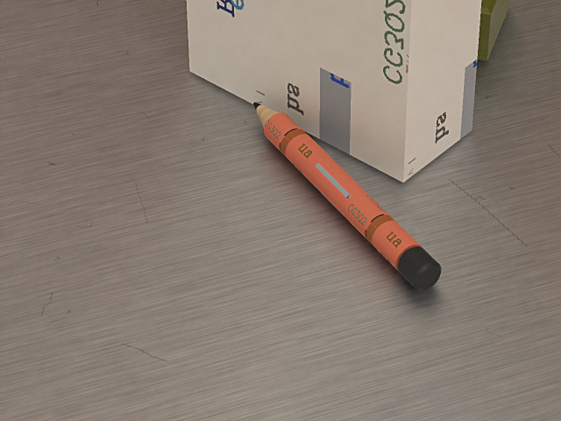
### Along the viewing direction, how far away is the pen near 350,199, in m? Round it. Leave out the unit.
0.59

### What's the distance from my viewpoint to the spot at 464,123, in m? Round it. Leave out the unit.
0.62

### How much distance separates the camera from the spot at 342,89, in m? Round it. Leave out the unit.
0.61

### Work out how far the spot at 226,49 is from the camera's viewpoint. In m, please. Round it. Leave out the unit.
0.64

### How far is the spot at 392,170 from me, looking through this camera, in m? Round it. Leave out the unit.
0.61

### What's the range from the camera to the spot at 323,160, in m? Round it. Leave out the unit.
0.60

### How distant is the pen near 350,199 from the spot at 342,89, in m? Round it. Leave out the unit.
0.04

